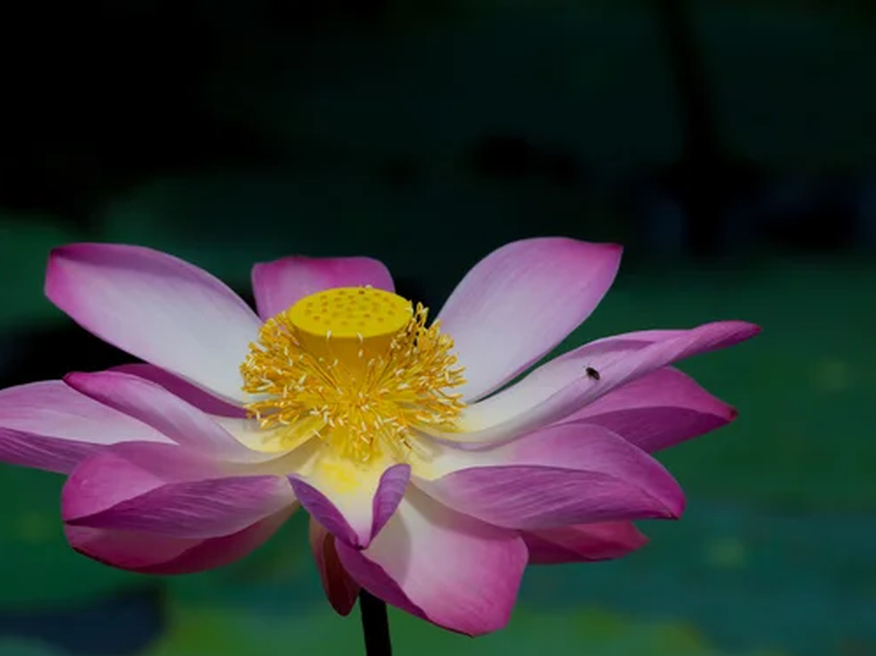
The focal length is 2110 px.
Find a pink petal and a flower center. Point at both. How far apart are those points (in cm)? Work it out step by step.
Pink petal: pixel (581, 389), depth ≈ 51.5 cm
Flower center: pixel (354, 373), depth ≈ 57.0 cm
Gap in the image plane ≈ 5.5 cm
Depth gap = 57.0 - 51.5 = 5.5 cm
Distance = √(gap in the image plane² + depth gap²) = √(5.5² + 5.5²) = 7.8 cm
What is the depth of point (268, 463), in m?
0.556
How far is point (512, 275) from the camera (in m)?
0.597
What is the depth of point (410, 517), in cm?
52.0
